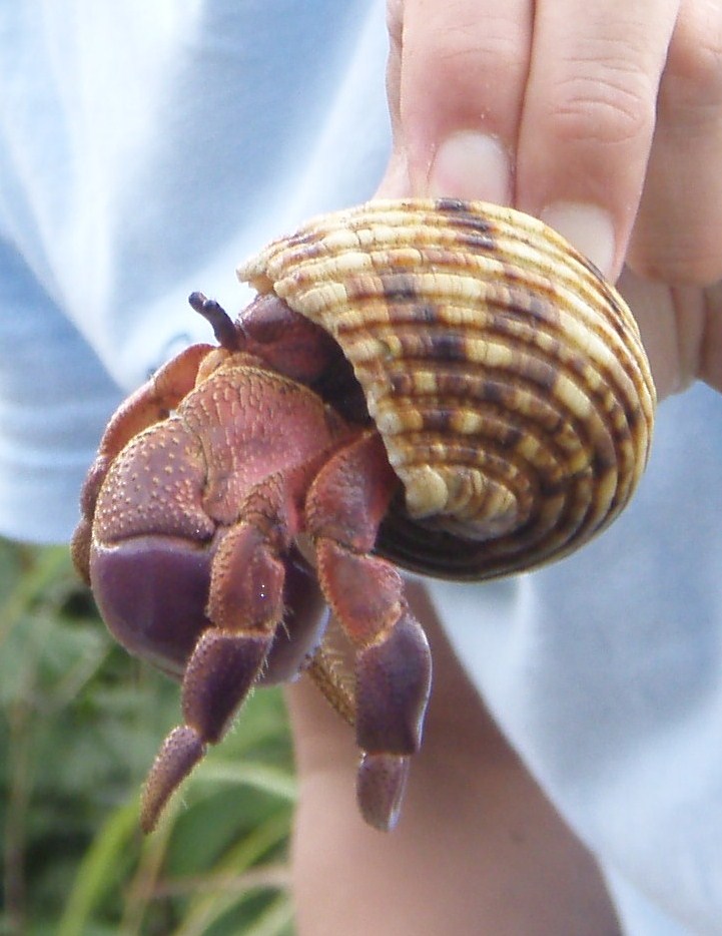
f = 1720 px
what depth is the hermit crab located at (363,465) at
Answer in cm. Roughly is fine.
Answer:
24 cm
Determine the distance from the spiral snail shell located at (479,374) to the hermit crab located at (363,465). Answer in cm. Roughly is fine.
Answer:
2 cm
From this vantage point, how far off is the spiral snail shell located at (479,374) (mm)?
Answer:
236 mm
